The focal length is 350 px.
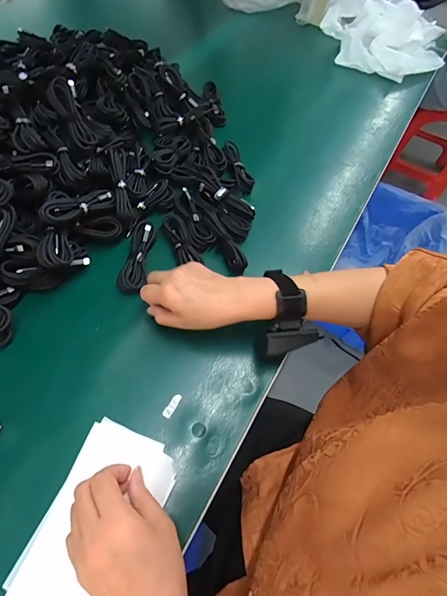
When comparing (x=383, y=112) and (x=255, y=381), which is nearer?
(x=255, y=381)

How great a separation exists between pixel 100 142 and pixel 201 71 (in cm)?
86.0

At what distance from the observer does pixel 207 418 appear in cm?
40.4

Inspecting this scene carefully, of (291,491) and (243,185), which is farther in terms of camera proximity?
(243,185)

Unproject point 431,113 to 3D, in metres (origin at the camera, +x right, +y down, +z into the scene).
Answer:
(0.834, -0.751, 1.445)

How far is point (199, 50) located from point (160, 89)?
62.3 cm

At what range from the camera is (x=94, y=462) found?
357 millimetres

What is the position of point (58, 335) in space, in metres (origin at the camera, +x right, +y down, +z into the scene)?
(-0.207, 0.046, 0.421)

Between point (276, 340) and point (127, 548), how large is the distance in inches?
9.55

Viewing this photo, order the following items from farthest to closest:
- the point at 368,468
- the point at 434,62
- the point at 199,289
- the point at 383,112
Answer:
the point at 434,62
the point at 383,112
the point at 199,289
the point at 368,468

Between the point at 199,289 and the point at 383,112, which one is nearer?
the point at 199,289

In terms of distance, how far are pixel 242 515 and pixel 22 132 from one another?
1.762 feet

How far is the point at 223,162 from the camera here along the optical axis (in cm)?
58.9

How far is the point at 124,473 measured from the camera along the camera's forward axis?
32.4 centimetres

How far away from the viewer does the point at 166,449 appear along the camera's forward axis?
0.383m

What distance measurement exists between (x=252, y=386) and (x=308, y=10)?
104.1 centimetres

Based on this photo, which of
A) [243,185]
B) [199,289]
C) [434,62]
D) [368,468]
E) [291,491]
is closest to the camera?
[368,468]

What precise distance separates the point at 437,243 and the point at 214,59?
0.999 metres

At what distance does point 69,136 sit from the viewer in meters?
0.471

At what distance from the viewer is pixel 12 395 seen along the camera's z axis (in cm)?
38.6

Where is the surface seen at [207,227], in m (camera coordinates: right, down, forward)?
(-0.026, -0.107, 0.518)

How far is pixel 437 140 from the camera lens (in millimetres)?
1744

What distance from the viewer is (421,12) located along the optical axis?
0.890m
